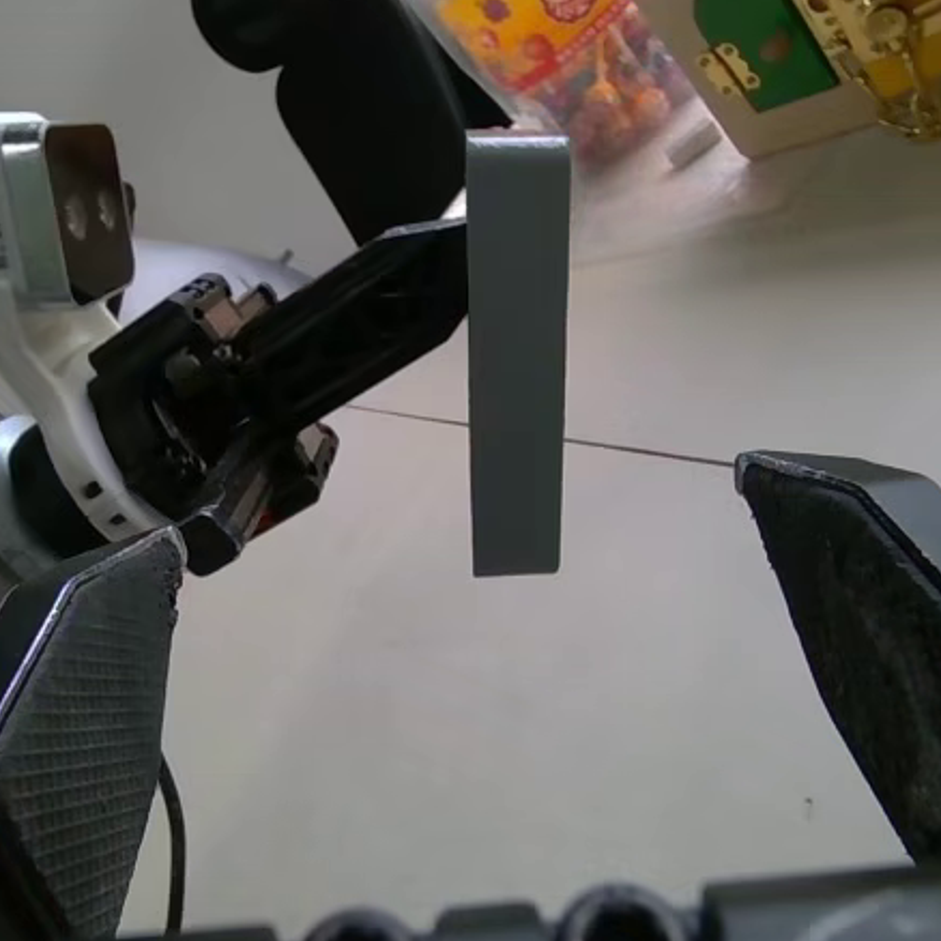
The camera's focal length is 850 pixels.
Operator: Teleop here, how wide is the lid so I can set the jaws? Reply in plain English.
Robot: 15mm
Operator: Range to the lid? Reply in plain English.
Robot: Maybe 123mm.
